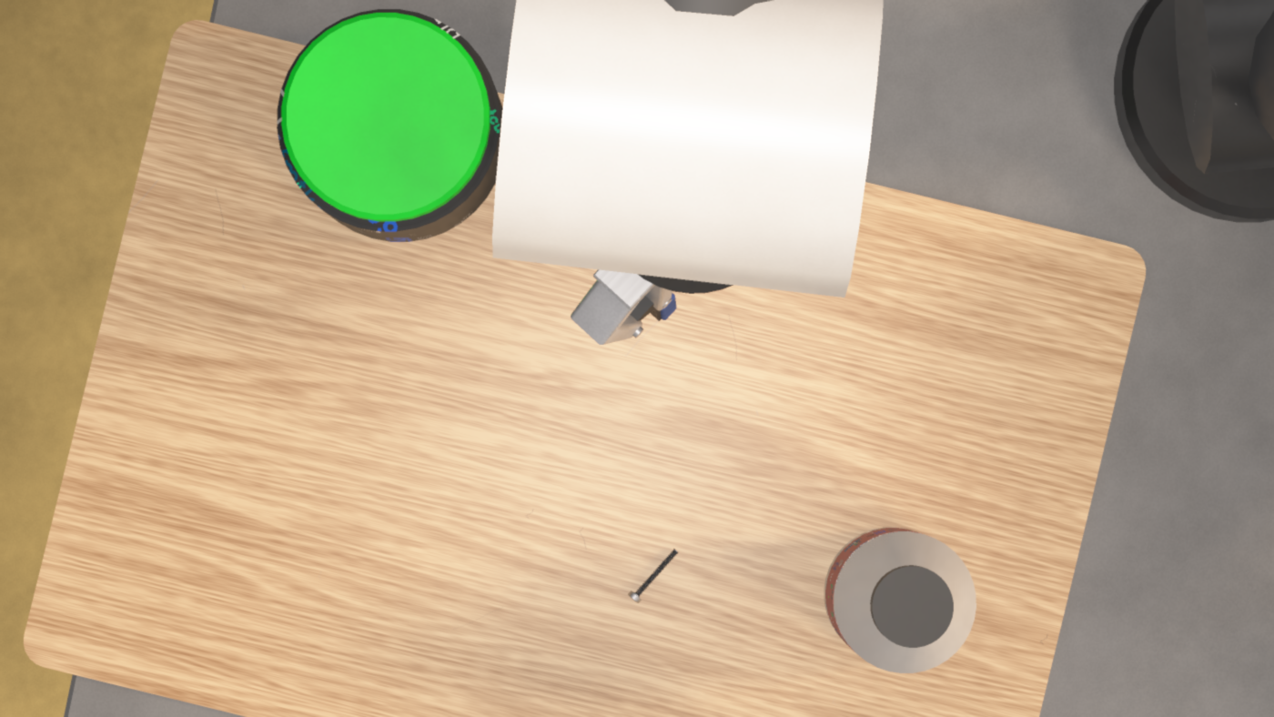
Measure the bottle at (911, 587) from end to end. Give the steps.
Physical span ≈ 5.3 cm
Edge pixels: (851, 648), (950, 548)
Apparent span = √((950 − 851)² + (648 − 548)²) = 141 px
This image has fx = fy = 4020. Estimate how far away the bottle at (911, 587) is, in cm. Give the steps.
Depth = focal length × physical span ÷ apparent span = 4020 × 5.3 ÷ 141 = 151.1 cm
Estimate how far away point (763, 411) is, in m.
1.608
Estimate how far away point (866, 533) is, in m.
1.586
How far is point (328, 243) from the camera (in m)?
1.609
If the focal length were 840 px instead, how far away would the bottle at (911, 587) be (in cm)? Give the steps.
Depth = focal length × physical span ÷ apparent span = 840 × 5.3 ÷ 141 = 31.6 cm
